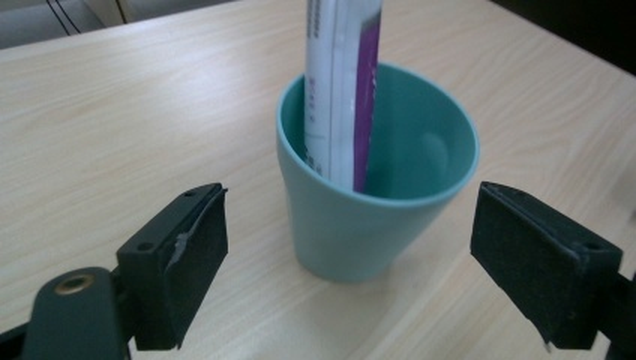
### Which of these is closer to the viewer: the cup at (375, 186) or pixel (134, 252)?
pixel (134, 252)

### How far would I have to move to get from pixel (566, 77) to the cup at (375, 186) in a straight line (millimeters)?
~327 mm

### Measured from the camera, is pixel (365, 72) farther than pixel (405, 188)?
no

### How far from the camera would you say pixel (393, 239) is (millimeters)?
~150 mm

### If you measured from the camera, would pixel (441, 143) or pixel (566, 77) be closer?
pixel (441, 143)

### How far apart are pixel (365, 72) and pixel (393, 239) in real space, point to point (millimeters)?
~75 mm

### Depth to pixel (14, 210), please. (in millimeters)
~201 mm

